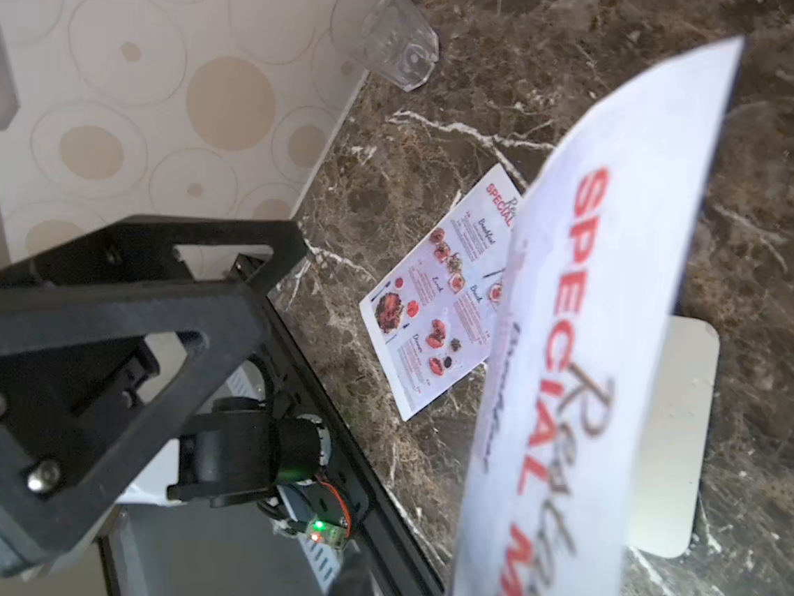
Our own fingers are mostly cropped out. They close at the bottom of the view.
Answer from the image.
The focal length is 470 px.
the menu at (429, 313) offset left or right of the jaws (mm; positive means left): 12
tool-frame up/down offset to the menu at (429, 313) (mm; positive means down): 121
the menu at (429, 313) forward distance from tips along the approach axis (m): 0.348
